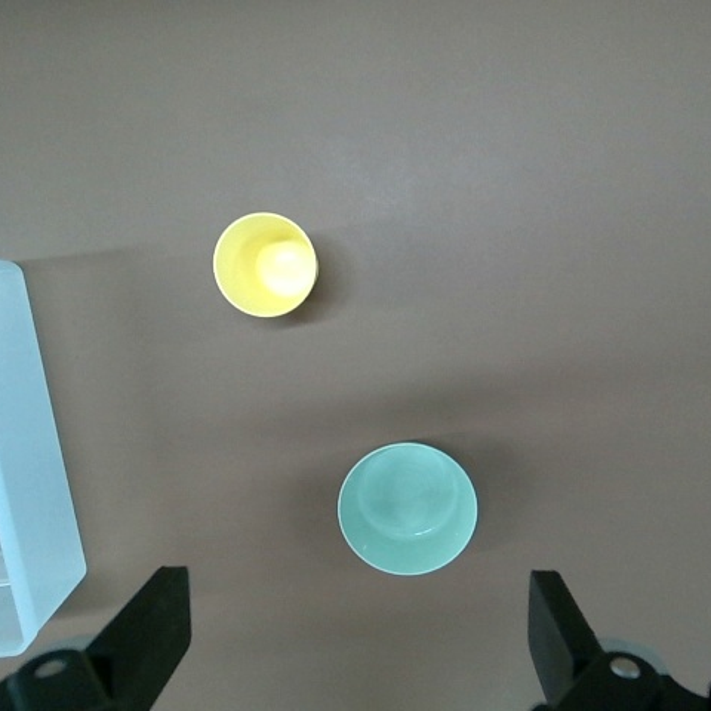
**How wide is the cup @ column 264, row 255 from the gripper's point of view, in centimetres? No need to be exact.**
9

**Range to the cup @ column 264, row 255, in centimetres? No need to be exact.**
49

